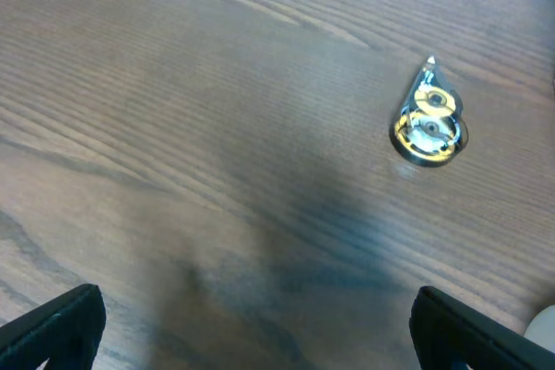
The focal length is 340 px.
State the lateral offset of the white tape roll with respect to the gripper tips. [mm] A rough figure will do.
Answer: right: 140 millimetres
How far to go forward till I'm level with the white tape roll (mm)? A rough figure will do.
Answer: 38 millimetres
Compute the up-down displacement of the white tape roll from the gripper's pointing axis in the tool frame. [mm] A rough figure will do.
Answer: down: 57 millimetres
